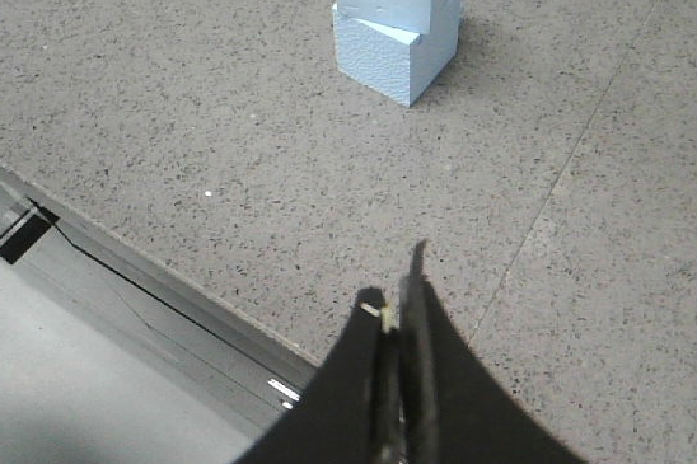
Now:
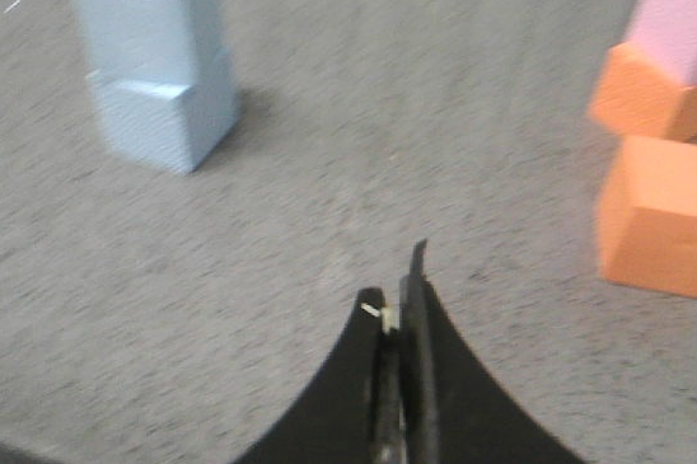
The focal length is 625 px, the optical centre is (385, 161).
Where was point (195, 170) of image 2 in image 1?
[413, 104]
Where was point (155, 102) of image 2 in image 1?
[387, 43]
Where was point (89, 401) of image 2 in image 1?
[324, 314]
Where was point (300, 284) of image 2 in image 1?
[507, 242]
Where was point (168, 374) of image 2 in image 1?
hidden
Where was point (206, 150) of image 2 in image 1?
[425, 85]
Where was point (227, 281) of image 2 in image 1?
[439, 226]
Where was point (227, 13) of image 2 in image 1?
out of view
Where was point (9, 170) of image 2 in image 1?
[255, 79]
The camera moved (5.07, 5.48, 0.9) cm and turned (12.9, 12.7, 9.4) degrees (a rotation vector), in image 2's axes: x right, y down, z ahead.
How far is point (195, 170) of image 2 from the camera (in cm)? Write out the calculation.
Match in image 1: (413, 104)
Lens distortion: small
Corrected for the turn = (413, 104) rotated by (-12.9, -12.7, -9.4) degrees = (275, 253)
Shift in y = 253 - 170 = 83 px
Pixels from centre = 253 - 161 = 92 px
Depth = (focal length × move down - pixels from centre × move ahead) / shift = (625 × 5.48 - 92 × 0.9) / 83 = (3425 - 82.8) / 83 = 3342.2 / 83 = 40.3 cm
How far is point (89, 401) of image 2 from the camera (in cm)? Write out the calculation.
Match in image 1: (324, 314)
Lens distortion: small
Corrected for the turn = (324, 314) rotated by (-12.9, -12.7, -9.4) degrees = (209, 508)
Shift in x = 209 - 89 = 120 px
Pixels from centre = 209 - 385 = -176 px
Depth = (focal length × move right - pixels from centre × move ahead) / shift = (625 × 5.07 - (-176) × 0.9) / 120 = (3168.75 - (-158.4)) / 120 = 3327.15 / 120 = 27.7 cm
